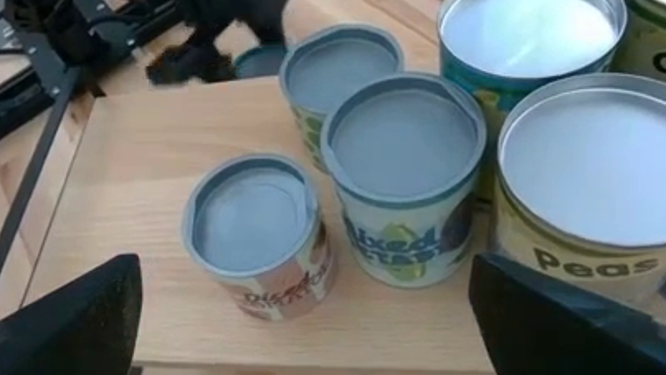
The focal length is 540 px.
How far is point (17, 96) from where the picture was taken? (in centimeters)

61.0 centimeters

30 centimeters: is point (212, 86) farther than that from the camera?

Yes

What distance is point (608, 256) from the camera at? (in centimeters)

17.8 centimeters

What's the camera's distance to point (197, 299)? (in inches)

11.3 inches

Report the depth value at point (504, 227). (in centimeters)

20.6 centimeters

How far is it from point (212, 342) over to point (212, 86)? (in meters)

0.185 meters

